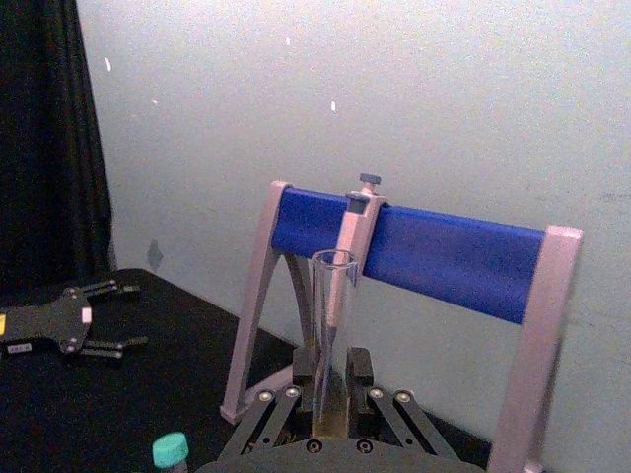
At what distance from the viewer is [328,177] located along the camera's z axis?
523 millimetres

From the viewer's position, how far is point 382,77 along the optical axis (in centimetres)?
44.4

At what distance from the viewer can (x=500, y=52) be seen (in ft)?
1.190

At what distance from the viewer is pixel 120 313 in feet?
2.287

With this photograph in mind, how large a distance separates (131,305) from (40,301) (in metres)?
0.176

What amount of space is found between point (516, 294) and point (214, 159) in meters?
0.538

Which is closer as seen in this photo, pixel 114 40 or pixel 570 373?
pixel 570 373

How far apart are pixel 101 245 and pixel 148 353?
0.524 metres

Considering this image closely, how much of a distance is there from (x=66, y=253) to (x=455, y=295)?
0.973 m

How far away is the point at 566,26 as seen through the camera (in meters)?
0.328

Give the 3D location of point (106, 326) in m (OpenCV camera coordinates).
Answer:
(-0.347, 0.152, 0.650)

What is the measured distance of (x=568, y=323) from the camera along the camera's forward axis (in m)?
0.368

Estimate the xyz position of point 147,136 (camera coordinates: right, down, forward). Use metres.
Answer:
(-0.342, -0.207, 0.798)

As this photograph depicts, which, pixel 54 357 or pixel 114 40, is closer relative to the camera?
pixel 54 357

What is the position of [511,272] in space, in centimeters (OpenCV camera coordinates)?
(14.2, 2.6, 27.8)

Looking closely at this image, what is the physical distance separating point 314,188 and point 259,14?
25.9 cm

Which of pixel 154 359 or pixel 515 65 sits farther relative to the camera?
pixel 154 359

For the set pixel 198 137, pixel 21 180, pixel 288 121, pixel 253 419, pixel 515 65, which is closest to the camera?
pixel 253 419

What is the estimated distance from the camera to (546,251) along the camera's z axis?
261 millimetres

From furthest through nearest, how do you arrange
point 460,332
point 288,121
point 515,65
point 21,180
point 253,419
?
point 21,180
point 288,121
point 460,332
point 515,65
point 253,419

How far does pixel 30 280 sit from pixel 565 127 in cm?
107.6

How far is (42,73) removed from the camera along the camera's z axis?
857 millimetres

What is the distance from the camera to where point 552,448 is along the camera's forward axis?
39.6cm
